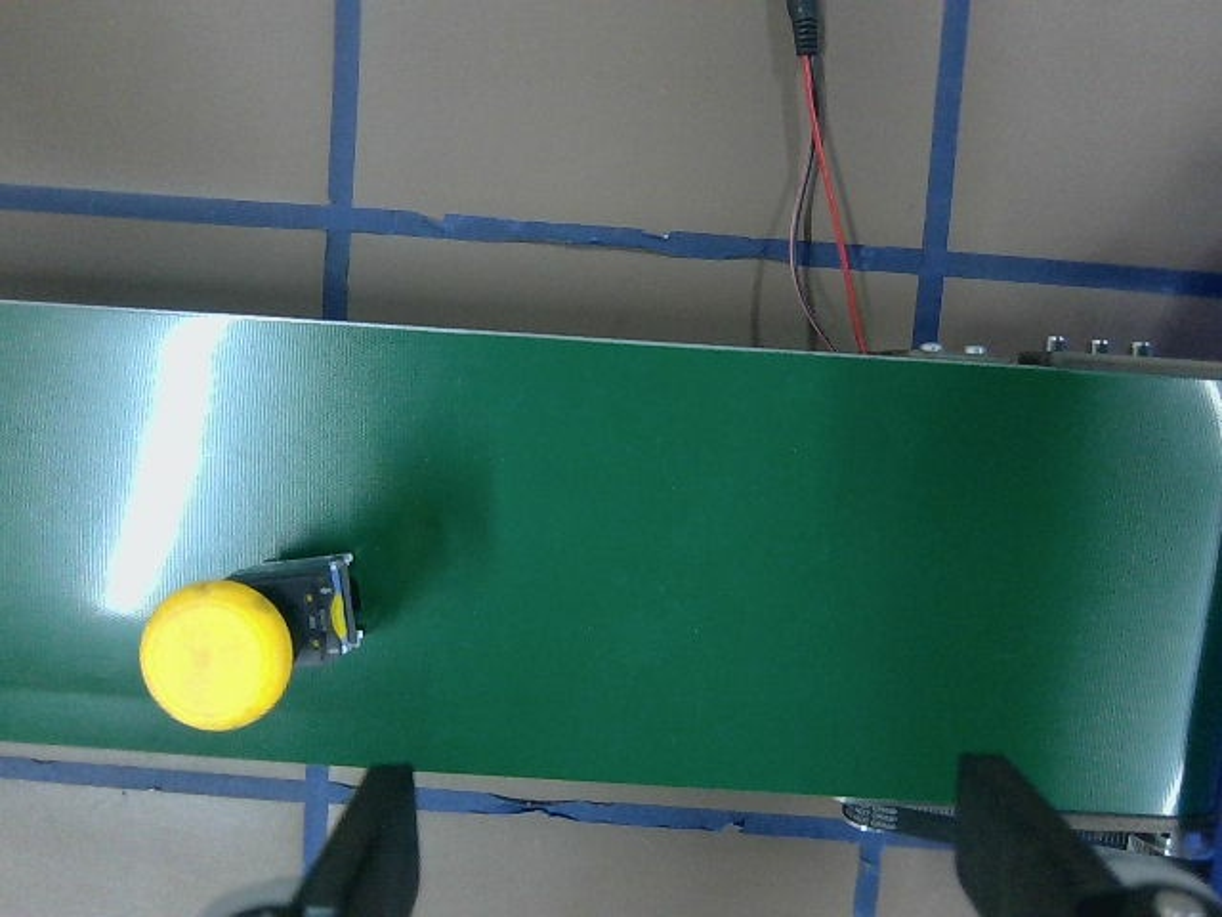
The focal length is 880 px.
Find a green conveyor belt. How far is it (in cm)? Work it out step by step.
Location: (652, 564)
Endpoints: (594, 780), (622, 343)
Span in the image = √((622 - 594)² + (780 - 343)²) = 438 px
True span ≈ 14.7 cm
Distance = focal length · true span / span in the image = 880 · 14.7 / 438 = 29.5 cm
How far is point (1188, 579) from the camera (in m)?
0.29
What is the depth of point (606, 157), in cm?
34.7
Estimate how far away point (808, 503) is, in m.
0.29
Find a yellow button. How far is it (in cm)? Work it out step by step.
Location: (218, 644)
Endpoints: (163, 708), (269, 602)
Span in the image = √((269 - 163)² + (708 - 602)²) = 150 px
True span ≈ 4.2 cm
Distance = focal length · true span / span in the image = 880 · 4.2 / 150 = 24.6 cm
